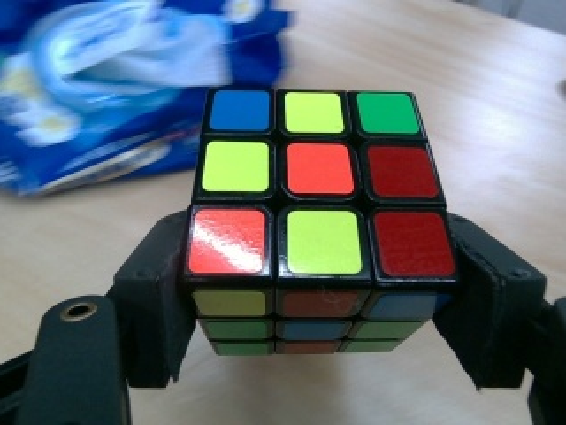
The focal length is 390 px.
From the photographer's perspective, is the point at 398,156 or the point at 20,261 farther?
the point at 20,261

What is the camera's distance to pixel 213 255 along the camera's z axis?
7.4cm

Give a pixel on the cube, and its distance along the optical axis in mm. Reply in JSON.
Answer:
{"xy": [317, 177], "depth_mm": 85}

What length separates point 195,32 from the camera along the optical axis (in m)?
0.217

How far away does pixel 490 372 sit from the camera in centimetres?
7.1

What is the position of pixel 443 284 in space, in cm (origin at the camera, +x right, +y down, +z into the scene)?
(3.0, 1.4, 7.3)

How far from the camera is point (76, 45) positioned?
0.667 ft

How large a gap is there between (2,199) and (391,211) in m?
0.191

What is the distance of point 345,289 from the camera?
0.238 feet

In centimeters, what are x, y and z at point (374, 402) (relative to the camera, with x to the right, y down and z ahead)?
(3.4, 7.2, 14.5)

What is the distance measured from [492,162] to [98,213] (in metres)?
0.219

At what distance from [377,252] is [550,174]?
206 millimetres

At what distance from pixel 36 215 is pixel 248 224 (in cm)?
15.2

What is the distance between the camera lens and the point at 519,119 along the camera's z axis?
25.3 centimetres

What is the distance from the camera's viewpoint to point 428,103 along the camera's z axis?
0.255 meters

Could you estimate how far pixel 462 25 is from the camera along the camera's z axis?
0.321 m

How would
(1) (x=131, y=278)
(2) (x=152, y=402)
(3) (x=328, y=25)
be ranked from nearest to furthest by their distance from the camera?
1. (1) (x=131, y=278)
2. (2) (x=152, y=402)
3. (3) (x=328, y=25)

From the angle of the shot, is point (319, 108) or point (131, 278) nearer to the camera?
point (131, 278)
